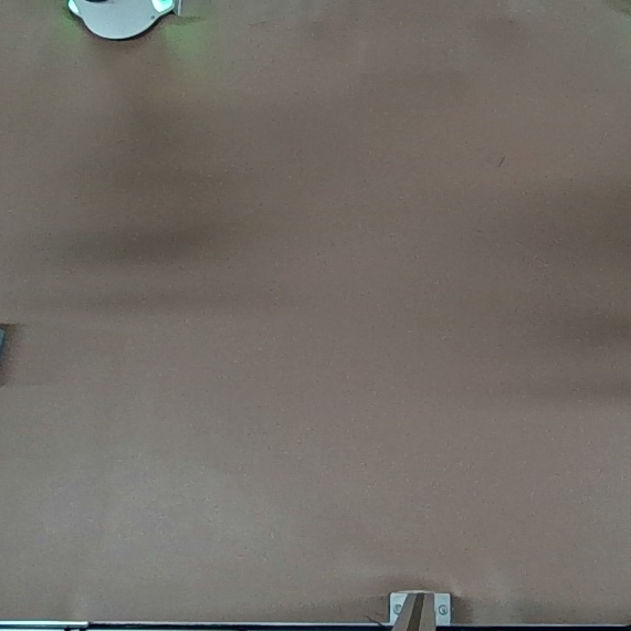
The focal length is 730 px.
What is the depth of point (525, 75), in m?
1.251
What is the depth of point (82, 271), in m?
1.146
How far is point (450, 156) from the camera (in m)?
1.201
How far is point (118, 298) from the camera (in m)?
1.129
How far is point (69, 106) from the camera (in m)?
1.252
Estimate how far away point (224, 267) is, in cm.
114.2
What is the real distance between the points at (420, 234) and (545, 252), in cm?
19.7
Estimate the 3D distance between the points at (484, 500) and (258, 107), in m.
0.732
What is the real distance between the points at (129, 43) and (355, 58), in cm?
40.5
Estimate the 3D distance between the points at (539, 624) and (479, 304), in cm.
44.3
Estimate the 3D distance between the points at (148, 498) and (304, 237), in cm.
44.2
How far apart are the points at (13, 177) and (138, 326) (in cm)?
35.0
